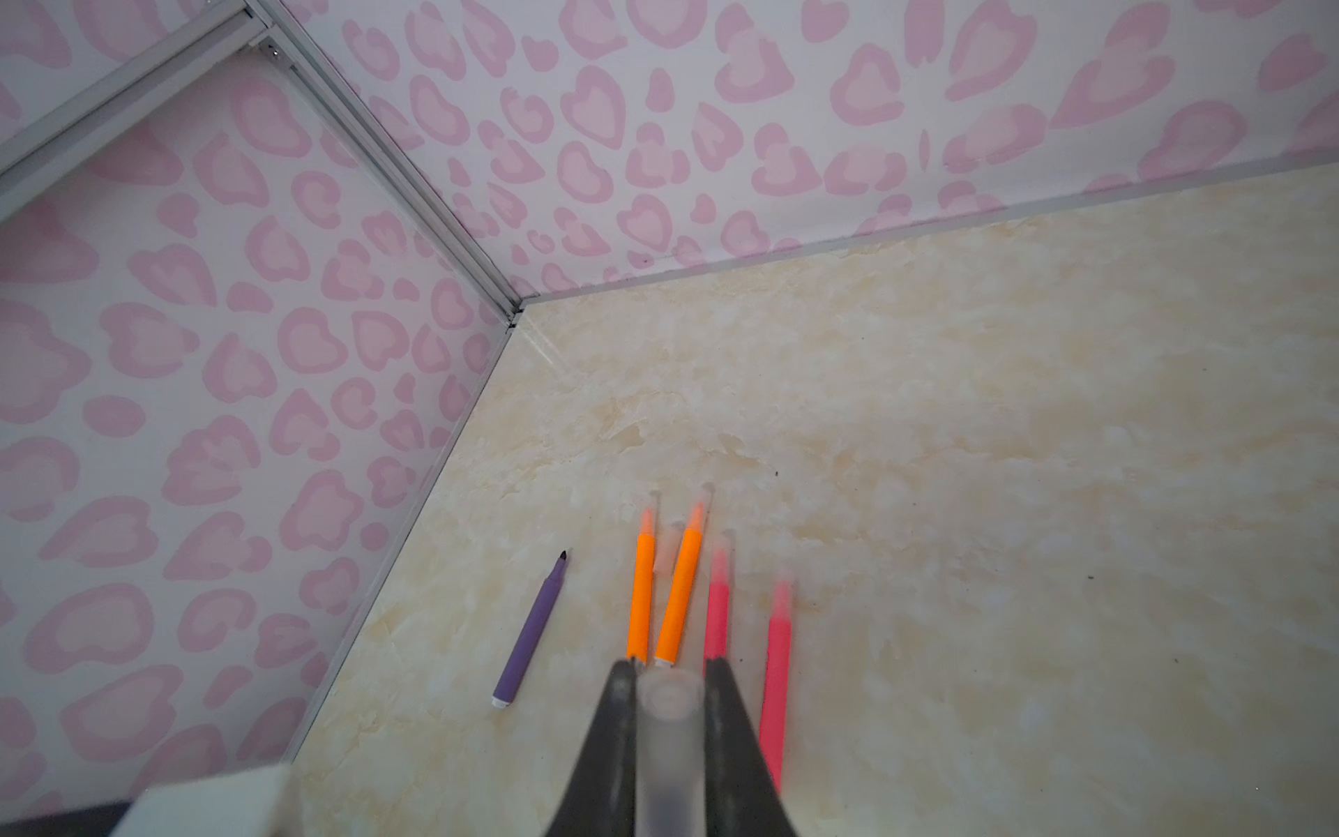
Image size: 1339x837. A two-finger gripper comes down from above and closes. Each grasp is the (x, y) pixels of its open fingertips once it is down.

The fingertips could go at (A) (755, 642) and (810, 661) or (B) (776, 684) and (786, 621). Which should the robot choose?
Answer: A

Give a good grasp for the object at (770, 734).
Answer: [[755, 662], [807, 672]]

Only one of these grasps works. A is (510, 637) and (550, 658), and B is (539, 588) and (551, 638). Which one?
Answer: A

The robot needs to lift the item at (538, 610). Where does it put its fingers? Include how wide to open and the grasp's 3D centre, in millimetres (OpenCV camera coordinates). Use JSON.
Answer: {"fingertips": [[522, 612], [560, 633]], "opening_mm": 49, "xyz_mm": [-109, 165, 409]}

